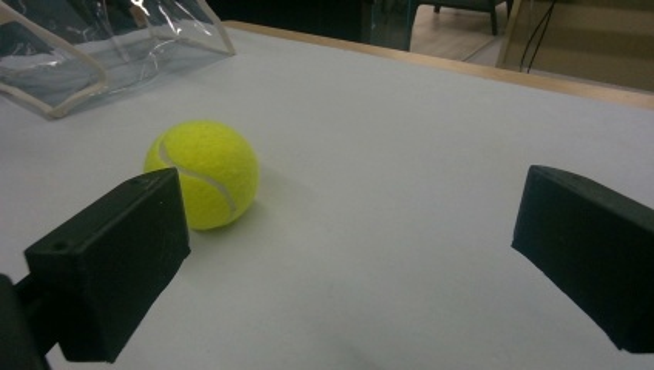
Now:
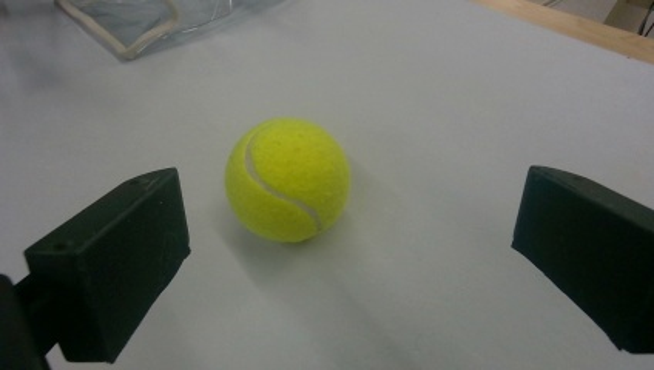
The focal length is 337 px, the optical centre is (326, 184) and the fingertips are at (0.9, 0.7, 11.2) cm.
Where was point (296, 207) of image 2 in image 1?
[206, 183]
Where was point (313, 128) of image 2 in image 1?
[220, 125]
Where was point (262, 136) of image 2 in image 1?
[174, 130]
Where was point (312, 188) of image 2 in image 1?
[219, 165]
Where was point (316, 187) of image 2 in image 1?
[223, 164]
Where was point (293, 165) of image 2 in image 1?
[201, 147]
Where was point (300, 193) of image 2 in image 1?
[208, 170]
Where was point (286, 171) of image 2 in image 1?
[194, 152]
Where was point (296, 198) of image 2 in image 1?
[205, 174]
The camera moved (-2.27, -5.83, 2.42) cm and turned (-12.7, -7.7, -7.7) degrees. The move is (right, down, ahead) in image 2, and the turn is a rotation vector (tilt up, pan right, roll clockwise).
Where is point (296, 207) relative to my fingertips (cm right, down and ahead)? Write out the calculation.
Match in image 1: (206, 183)
Lens distortion: small
Corrected for the turn = (206, 183) rotated by (12.7, 7.7, 7.7) degrees = (258, 95)
Parallax in y = 95 - 207 = -112 px
Pixels from centre = 95 - 184 = -89 px
Depth = (focal length · move down - pixels from centre · move ahead) / parallax = (337 · (-5.83) - (-89) · 2.42) / (-112) = (-1964.71 - (-215.38)) / (-112) = -1749.33 / (-112) = 15.6 cm
Right of the camera = (x - centre x) · depth / focal length = (296 - 326) · 15.6 / 337 = -1.4 cm
Down from the camera = (y - centre y) · depth / focal length = (207 - 184) · 15.6 / 337 = 1.1 cm
Offset = (right, down, depth) - fingertips = (-1.4, 1.1, 15.6) - (0.9, 0.7, 11.2) = (-2.3, 0.4, 4.4) cm
Between the fingers? no
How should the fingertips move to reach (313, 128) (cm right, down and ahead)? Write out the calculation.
Match in image 1: (220, 125)
Lens distortion: small
Corrected for the turn = (220, 125) rotated by (12.7, 7.7, 7.7) degrees = (277, 35)
Parallax in y = 35 - 128 = -93 px
Pixels from centre = 35 - 184 = -149 px
Depth = (focal length · move down - pixels from centre · move ahead) / parallax = (337 · (-5.83) - (-149) · 2.42) / (-93) = (-1964.71 - (-360.58)) / (-93) = -1604.13 / (-93) = 17.2 cm
Right of the camera = (x - centre x) · depth / focal length = (313 - 326) · 17.2 / 337 = -0.7 cm
Down from the camera = (y - centre y) · depth / focal length = (128 - 184) · 17.2 / 337 = -2.9 cm
Offset = (right, down, depth) - fingertips = (-0.7, -2.9, 17.2) - (0.9, 0.7, 11.2) = (-1.6, -3.6, 6.0) cm
Between the fingers? no
